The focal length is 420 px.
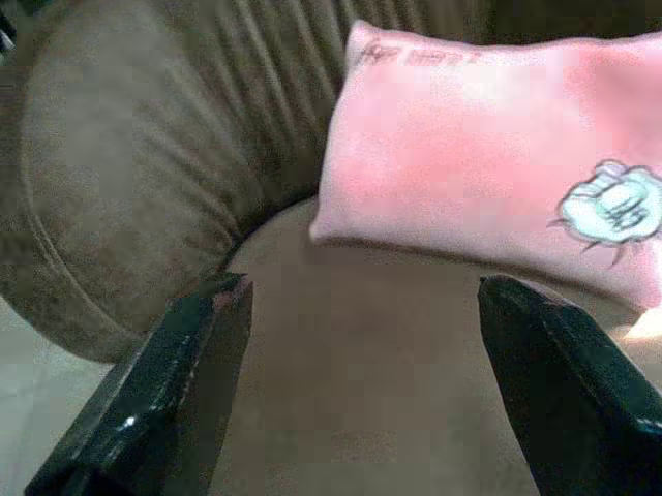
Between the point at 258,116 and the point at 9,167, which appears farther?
the point at 258,116

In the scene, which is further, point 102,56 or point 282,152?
point 282,152

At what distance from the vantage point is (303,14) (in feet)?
1.71

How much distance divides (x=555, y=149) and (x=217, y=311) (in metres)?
0.41

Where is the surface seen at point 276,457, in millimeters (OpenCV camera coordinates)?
(-53, 190, 384)

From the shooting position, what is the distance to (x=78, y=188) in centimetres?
40.9

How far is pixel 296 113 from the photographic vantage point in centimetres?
56.2

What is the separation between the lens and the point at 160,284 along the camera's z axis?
47.4cm

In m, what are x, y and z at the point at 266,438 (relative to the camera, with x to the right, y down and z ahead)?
(-0.065, 0.178, 0.395)

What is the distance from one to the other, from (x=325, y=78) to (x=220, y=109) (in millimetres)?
142

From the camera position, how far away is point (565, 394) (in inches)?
2.65

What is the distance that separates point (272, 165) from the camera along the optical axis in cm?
58.7

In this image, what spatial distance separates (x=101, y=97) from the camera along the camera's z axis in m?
0.44

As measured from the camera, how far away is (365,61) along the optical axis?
0.49m

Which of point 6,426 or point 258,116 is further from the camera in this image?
point 6,426

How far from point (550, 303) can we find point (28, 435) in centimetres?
112.7

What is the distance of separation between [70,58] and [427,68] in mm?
382

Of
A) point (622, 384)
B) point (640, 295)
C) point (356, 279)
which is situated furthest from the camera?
point (356, 279)

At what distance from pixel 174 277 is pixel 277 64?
0.973 feet

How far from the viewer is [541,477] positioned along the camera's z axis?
7.6 cm

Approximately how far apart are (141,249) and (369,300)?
25.6cm

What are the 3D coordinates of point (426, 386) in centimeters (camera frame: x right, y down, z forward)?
(8.6, 12.7, 39.1)

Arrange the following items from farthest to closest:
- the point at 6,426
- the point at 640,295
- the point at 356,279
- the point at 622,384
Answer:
the point at 6,426, the point at 356,279, the point at 640,295, the point at 622,384
